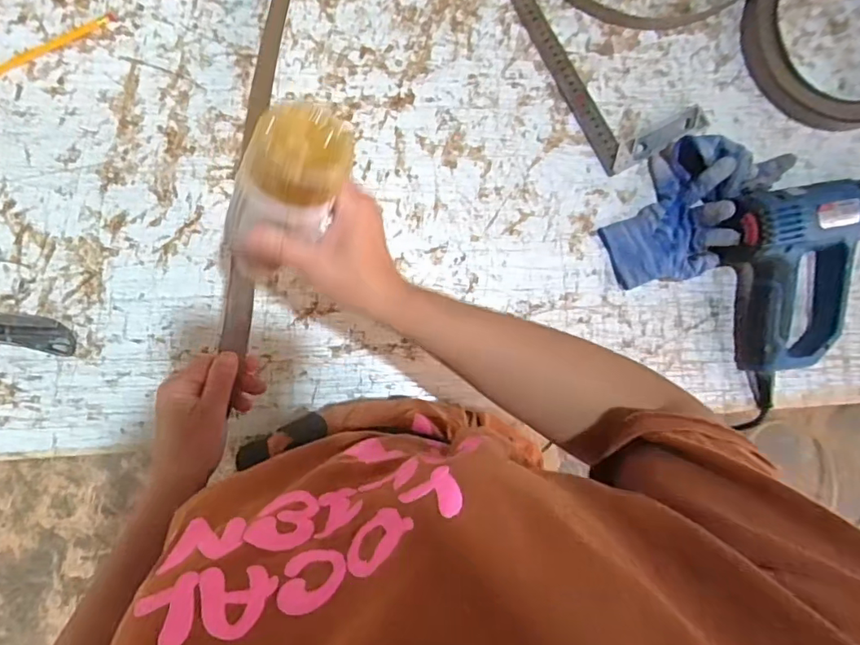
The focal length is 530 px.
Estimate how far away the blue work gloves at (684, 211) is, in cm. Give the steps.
Opposite edges: (736, 142), (627, 289)
Physical span ≈ 19.8 cm
Span in the image = √((736 - 627)² + (289 - 142)²) = 183 px
Depth = focal length × physical span / span in the image = 530 × 19.8 / 183 = 57.3 cm
